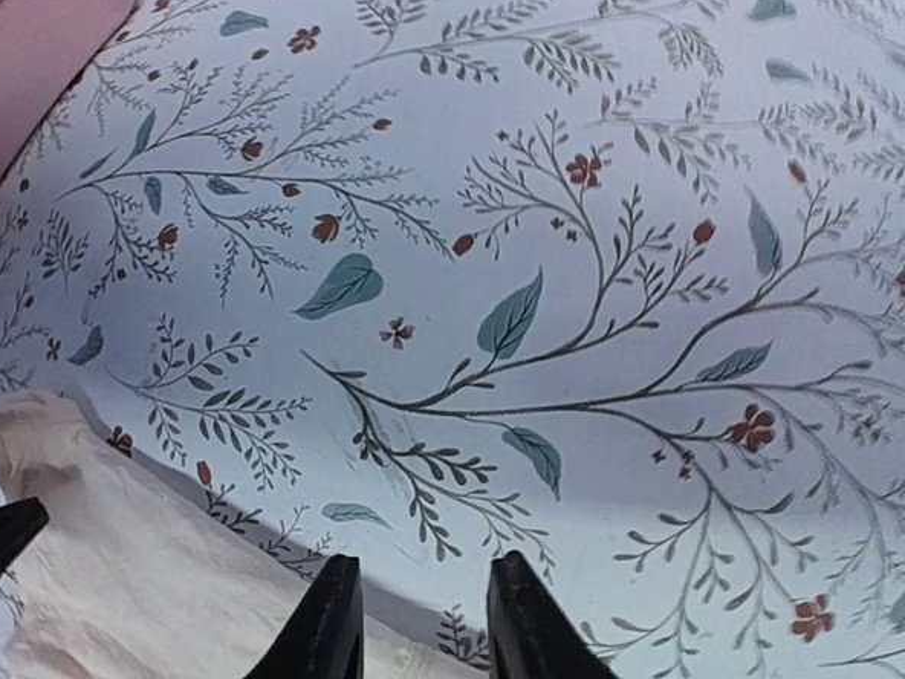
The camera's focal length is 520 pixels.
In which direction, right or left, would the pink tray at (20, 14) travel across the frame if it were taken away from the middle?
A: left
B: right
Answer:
A
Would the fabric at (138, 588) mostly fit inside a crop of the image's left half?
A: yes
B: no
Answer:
A
